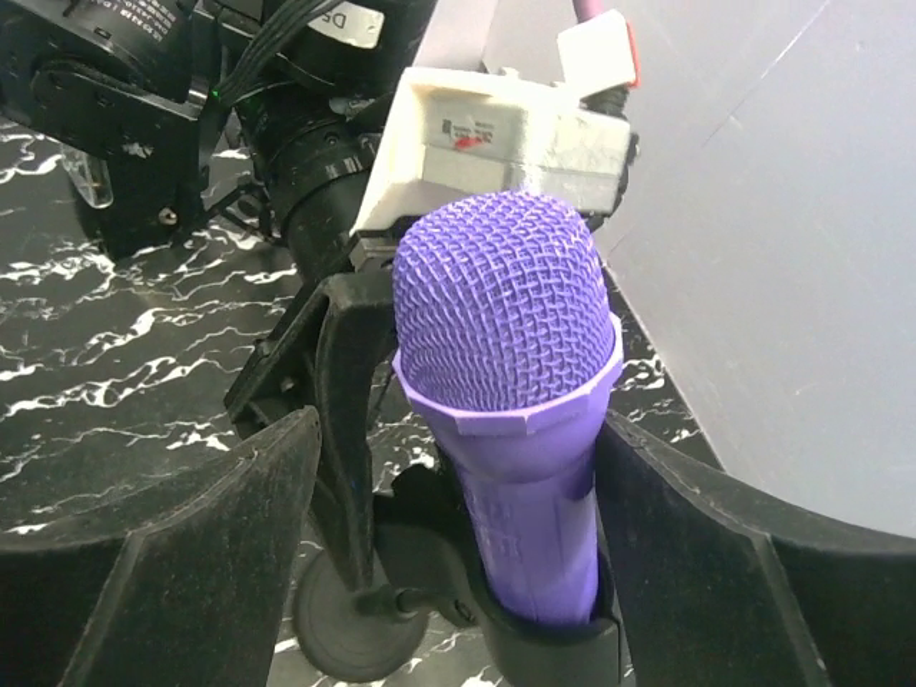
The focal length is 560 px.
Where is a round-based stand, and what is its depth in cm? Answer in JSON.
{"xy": [351, 644], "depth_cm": 44.3}
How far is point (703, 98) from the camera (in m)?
0.552
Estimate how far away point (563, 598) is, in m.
0.145
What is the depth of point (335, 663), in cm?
43.4
